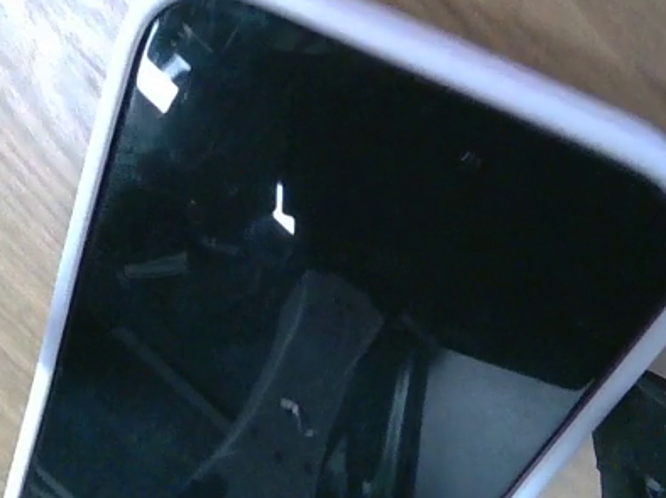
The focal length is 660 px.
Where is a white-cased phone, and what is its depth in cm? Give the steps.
Position in the image: (374, 326)
Opposite edges: (62, 254), (629, 390)
Apparent size = √((629 − 62)² + (390 − 254)²) = 583 px
Real size ≈ 8.1 cm
Depth = focal length × real size / apparent size = 660 × 8.1 / 583 = 9.2 cm
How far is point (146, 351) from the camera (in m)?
0.102
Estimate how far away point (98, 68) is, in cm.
9.7
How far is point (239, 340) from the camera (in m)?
0.096
